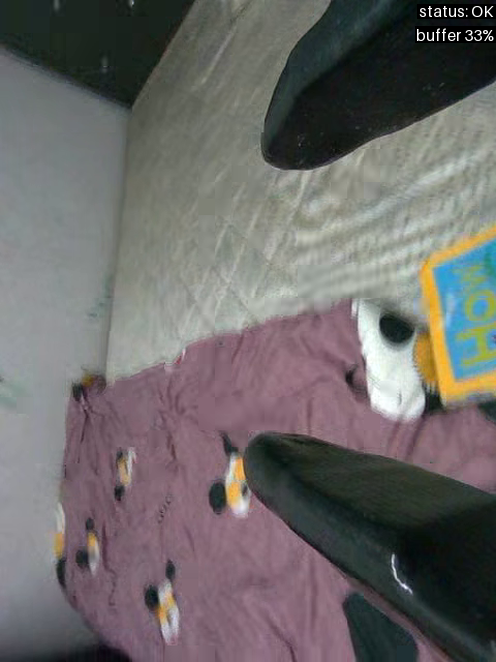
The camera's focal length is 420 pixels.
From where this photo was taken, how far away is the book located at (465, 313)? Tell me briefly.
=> About 16.6 in from the camera.
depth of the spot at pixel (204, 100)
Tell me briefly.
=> 43.5 in.
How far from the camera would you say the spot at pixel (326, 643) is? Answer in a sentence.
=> Its depth is about 19.3 in.
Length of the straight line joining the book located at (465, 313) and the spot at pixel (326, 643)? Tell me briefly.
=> approx 16.3 in
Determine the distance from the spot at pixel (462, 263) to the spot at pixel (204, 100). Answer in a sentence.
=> I'd say 36.2 in.
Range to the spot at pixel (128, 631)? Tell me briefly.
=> Somewhere near 34.4 in.
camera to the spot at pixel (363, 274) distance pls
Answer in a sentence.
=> It's about 22.0 in away.
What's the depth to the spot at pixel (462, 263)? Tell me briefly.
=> Roughly 17.4 in.
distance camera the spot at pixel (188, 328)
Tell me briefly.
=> Around 37.1 in.
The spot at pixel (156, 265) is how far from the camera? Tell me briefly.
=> 45.9 in, roughly.
